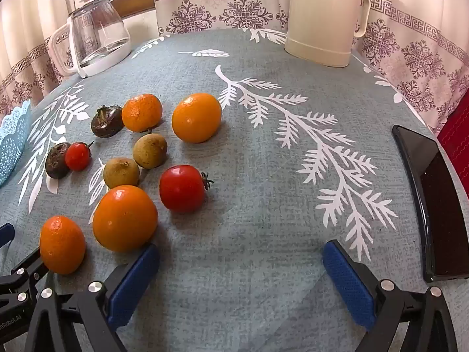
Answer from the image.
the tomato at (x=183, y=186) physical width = 2.9 centimeters
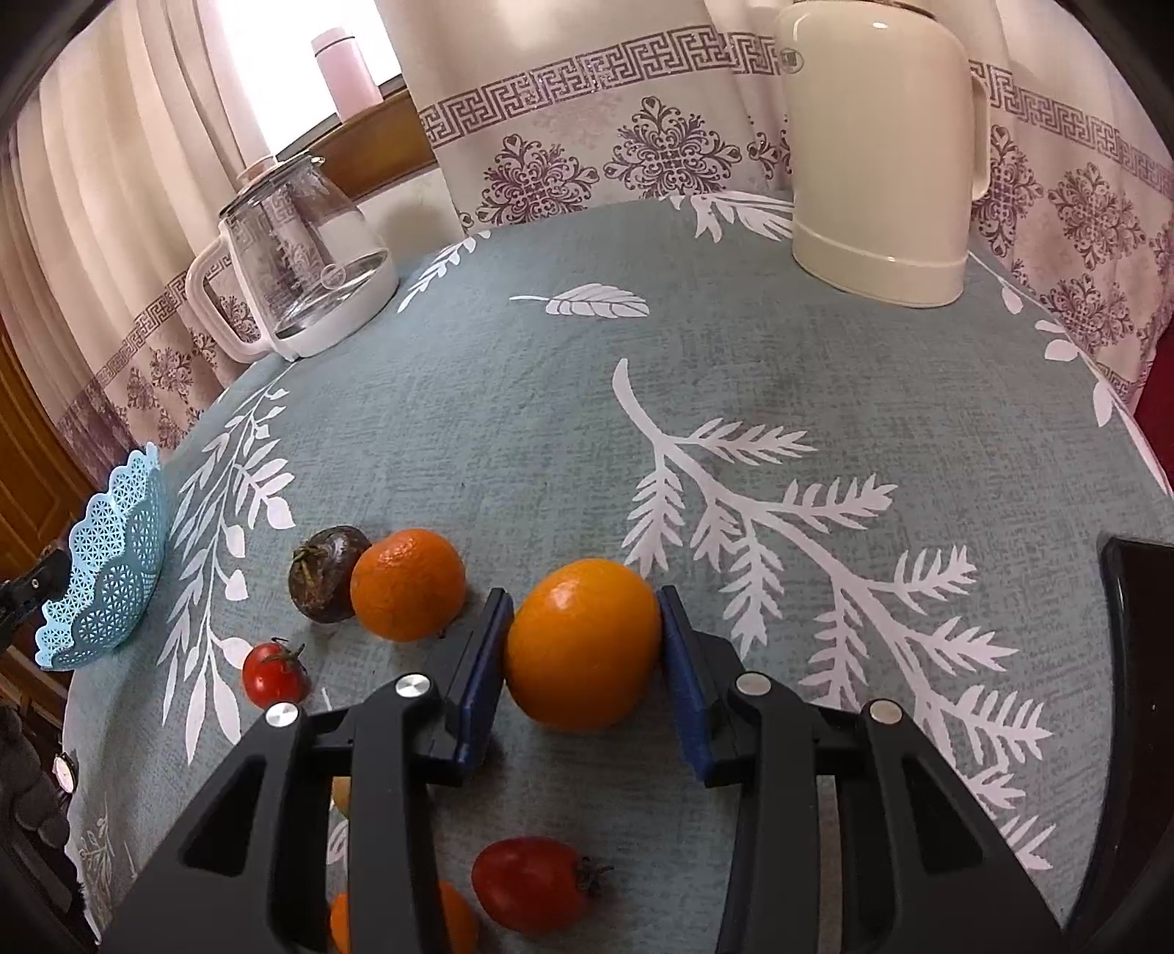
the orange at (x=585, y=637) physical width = 3.5 centimeters
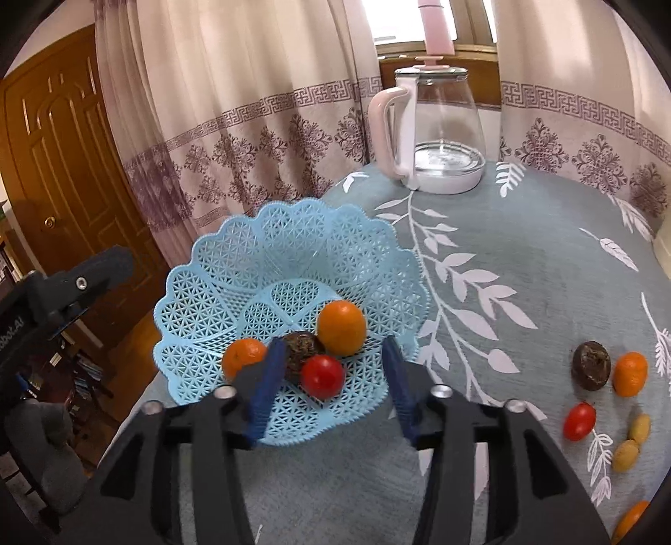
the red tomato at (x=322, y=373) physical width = 2.8 centimeters
